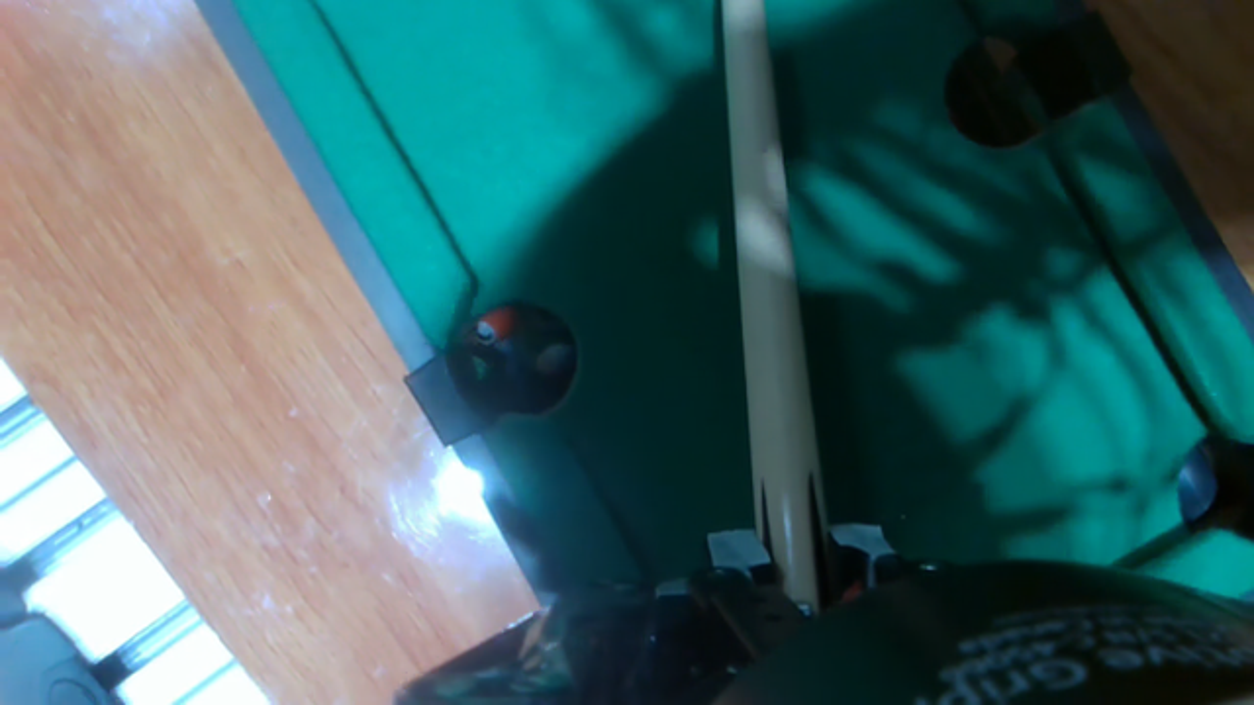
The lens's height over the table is 12.7 in.
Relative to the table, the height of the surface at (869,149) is 2.1 in.
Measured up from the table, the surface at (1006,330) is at 2.1 in.
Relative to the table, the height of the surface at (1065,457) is 2.1 in.
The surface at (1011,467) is 2.1 in above the table.
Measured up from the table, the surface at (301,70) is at 2.7 in.
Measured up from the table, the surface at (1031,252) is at 2.1 in.
